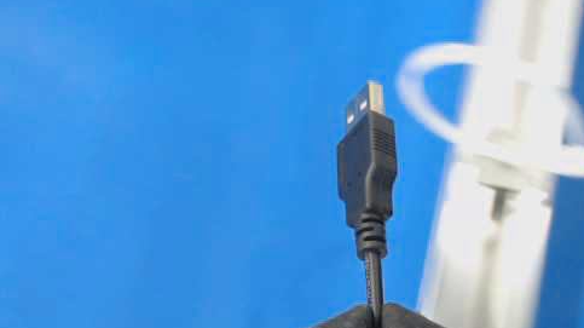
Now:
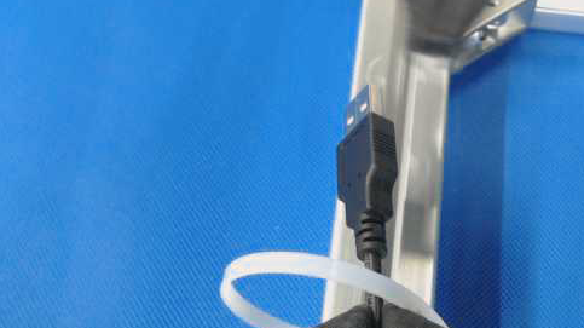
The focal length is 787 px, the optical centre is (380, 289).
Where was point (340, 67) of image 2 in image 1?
out of view
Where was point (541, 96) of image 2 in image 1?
out of view
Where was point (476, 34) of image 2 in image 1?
out of view
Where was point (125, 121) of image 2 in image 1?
out of view
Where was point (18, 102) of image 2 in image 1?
out of view
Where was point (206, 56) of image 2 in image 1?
out of view
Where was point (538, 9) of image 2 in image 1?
out of view
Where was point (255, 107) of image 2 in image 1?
out of view
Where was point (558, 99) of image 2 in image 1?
out of view
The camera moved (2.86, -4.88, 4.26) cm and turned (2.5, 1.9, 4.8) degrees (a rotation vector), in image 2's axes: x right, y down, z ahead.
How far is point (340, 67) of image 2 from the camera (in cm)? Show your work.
Same point in image 1: out of view, so can't triangulate
Estimated depth ≈ 28.1 cm
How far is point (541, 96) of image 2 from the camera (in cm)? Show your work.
Same point in image 1: out of view, so can't triangulate
Estimated depth ≈ 27.7 cm
